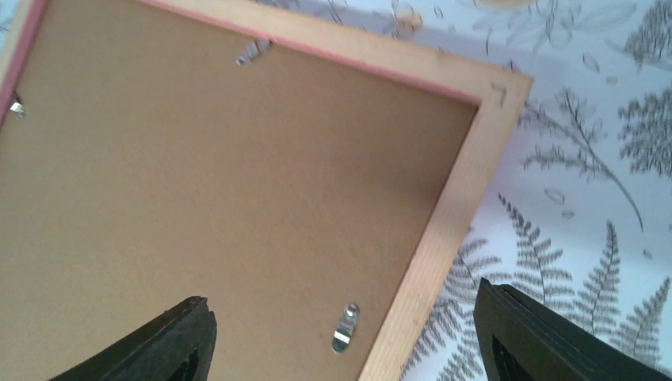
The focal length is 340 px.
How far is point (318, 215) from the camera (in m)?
0.18
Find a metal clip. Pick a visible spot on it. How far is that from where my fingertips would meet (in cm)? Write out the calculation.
Where the fingertips would meet: at (344, 314), depth ≈ 9.5 cm
Metal clip: at (346, 327), depth ≈ 16.9 cm
Ahead = object depth − fingertip depth = 16.9 − 9.5 = 7.4 cm
Right of the fingertips ≈ 0.3 cm
Down from the fingertips ≈ 3.3 cm
Straight-line distance = √(ahead² + right² + down²) = √(7.4² + 0.3² + 3.3²) = 8.1 cm
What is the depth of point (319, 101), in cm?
18.0
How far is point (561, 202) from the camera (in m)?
0.15
